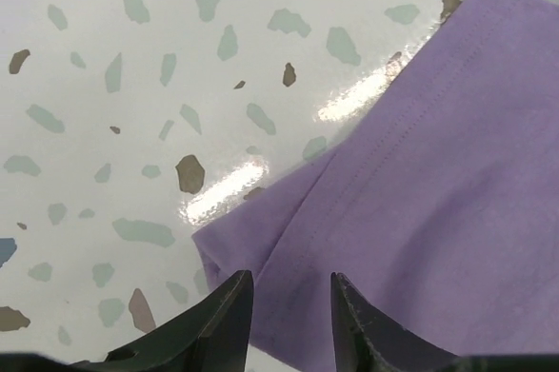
<question>Is the purple cloth near (460,206) leftward or rightward of the gripper?</question>
<answer>Right!</answer>
<question>With 2 cm more along my pointing direction, would I still be short of the purple cloth near (460,206)? Answer yes or no.</question>
<answer>Yes</answer>
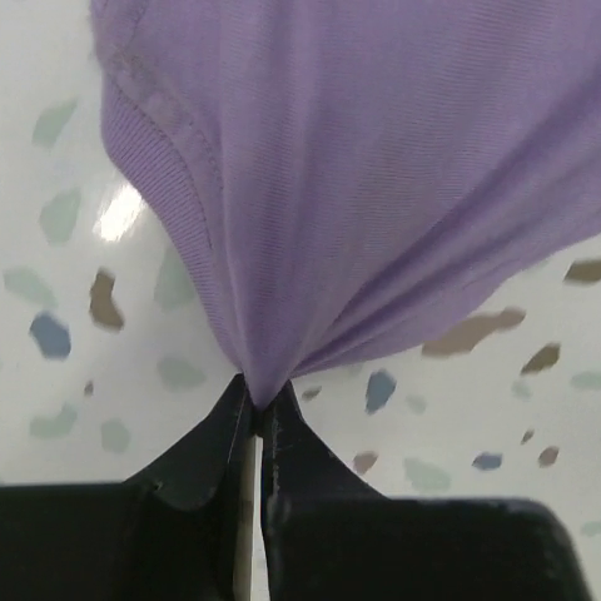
<question>Is the purple cloth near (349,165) leftward or rightward of the gripper?</question>
<answer>Right!</answer>
<question>With 2 cm more along my pointing direction, would I still be short of the purple cloth? Answer yes or no.</question>
<answer>Yes</answer>
